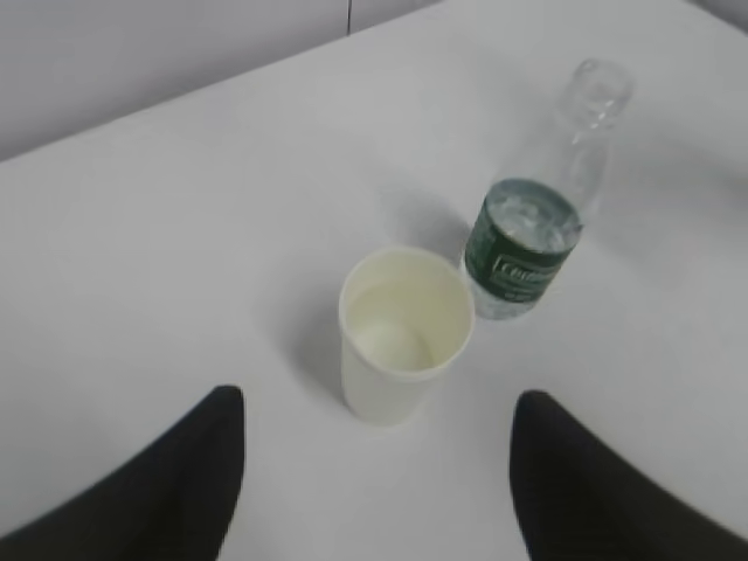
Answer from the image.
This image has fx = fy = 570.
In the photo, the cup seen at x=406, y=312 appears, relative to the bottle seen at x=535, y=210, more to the left.
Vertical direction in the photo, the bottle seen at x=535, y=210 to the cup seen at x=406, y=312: down.
